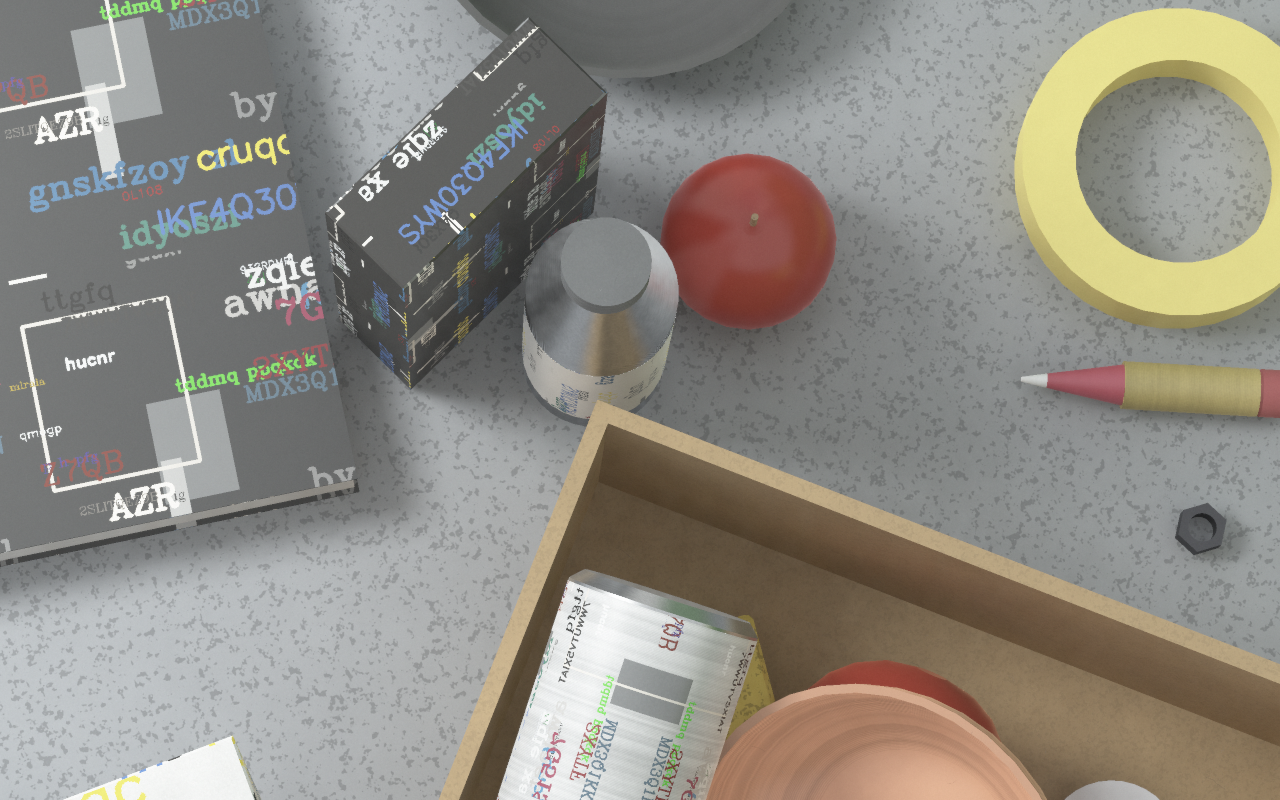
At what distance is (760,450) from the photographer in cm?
164.3

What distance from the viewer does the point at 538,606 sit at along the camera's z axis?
1.534 metres

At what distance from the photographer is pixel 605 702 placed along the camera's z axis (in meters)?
1.469

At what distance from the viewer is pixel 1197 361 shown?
1655 mm

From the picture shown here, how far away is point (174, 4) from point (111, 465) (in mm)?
170

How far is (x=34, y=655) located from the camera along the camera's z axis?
5.313 ft

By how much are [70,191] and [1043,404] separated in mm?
361

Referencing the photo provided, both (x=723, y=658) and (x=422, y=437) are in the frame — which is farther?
(x=422, y=437)

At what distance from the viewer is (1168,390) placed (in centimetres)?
163.5

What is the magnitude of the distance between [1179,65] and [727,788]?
334 millimetres

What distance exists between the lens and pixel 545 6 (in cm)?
166.2

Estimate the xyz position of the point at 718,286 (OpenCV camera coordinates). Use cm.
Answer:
(2.8, -4.0, 160.4)

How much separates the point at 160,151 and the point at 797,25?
241 mm

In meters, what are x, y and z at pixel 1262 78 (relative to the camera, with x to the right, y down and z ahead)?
(0.227, -0.117, 1.651)

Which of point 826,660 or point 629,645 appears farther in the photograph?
point 826,660

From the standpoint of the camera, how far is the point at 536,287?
1.529 m

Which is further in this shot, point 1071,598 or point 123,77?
point 123,77
